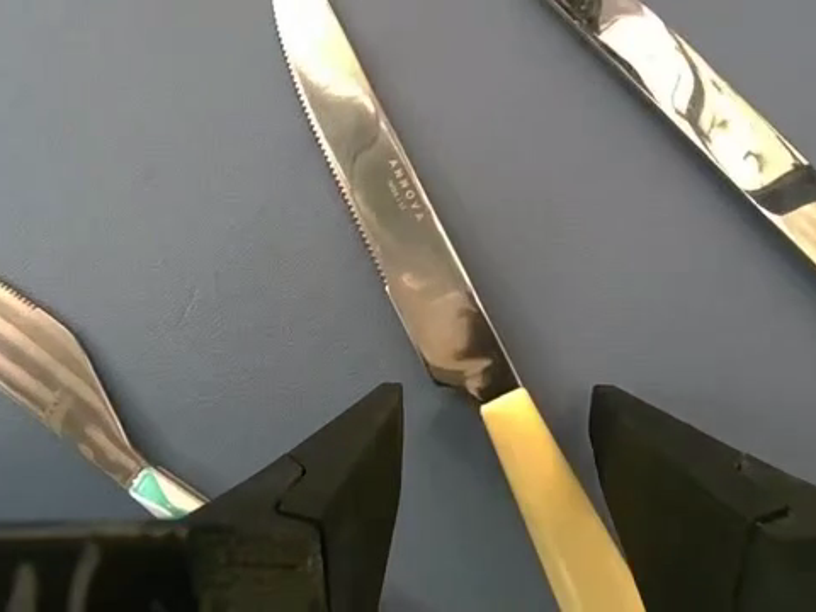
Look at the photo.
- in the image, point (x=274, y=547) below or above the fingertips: below
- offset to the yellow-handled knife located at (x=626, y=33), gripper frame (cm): 2.5 right, 7.0 up and 2.6 forward
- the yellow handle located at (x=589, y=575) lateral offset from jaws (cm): 1.3 right
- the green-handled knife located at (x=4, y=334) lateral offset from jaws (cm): 10.5 left
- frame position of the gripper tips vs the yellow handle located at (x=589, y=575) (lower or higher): higher
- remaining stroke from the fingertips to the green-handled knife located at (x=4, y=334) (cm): 1.1
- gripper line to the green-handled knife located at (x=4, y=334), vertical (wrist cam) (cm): 1.1 up
